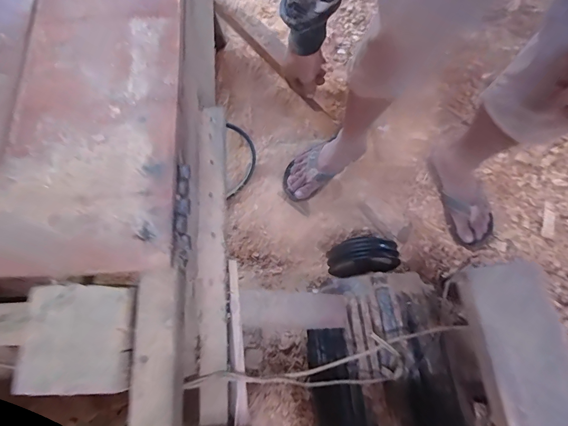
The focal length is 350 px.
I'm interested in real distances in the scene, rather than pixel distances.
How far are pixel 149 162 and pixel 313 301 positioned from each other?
0.34 m

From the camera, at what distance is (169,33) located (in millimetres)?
450

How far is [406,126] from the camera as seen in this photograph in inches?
38.32

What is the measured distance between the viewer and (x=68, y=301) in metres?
0.35

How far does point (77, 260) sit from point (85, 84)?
22.1 centimetres

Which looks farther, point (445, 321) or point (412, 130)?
point (412, 130)

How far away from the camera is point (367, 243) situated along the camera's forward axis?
0.74 meters

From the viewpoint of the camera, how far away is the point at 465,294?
395 millimetres

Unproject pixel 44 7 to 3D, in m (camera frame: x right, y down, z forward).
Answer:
(-0.321, -0.275, 0.462)

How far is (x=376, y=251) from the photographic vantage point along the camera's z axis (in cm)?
72.9

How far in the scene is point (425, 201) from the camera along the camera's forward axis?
0.90 metres

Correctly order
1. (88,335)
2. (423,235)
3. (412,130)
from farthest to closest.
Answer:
(412,130), (423,235), (88,335)

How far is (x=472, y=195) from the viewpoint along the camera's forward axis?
0.86m

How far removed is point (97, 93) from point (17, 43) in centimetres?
14.2

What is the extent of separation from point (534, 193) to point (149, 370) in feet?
3.29

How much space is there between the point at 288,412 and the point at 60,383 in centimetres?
51.9

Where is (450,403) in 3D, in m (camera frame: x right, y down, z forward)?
(0.258, 0.296, 0.559)

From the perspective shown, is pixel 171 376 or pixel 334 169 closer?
pixel 171 376

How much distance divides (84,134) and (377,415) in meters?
0.57

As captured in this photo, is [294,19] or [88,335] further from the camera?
[294,19]

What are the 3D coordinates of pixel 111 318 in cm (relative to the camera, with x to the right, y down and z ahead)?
(-16.7, 10.1, 33.5)

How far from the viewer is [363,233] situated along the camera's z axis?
0.90 m

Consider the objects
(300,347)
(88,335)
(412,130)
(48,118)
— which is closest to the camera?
(88,335)
